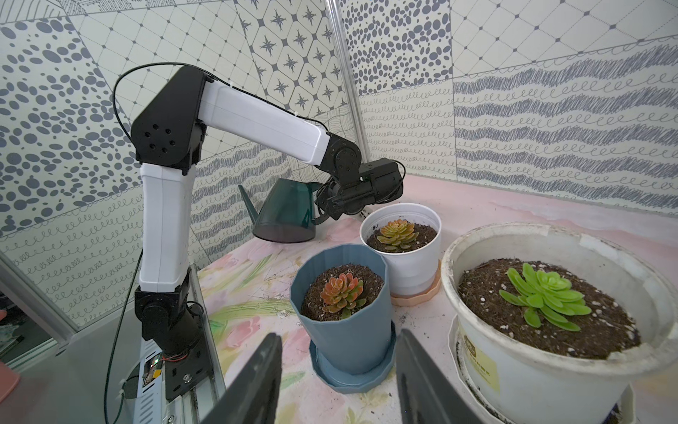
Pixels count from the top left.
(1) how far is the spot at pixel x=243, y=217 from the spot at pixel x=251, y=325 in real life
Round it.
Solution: 40 cm
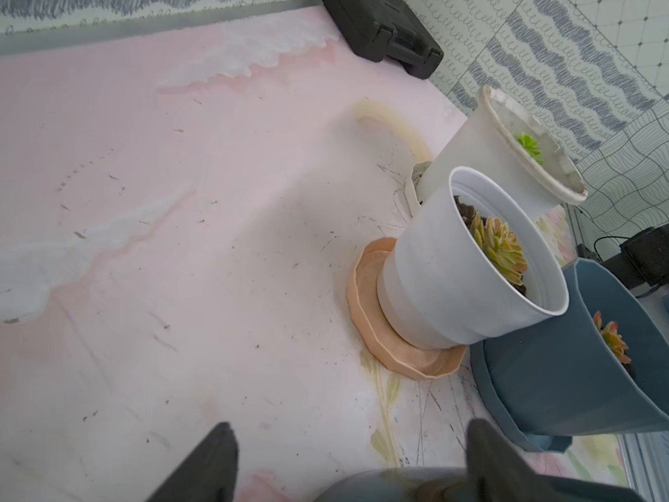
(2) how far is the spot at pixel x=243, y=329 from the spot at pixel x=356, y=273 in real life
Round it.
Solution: 11 cm
